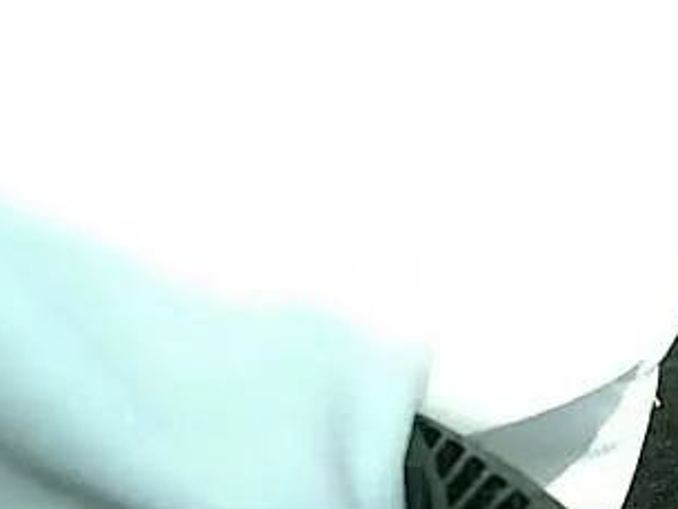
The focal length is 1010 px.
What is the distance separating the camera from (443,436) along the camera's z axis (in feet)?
0.41

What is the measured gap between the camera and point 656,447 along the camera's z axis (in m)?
0.22

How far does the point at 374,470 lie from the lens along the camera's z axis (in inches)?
4.79

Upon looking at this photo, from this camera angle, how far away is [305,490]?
0.373 feet

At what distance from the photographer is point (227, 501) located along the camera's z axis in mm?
110
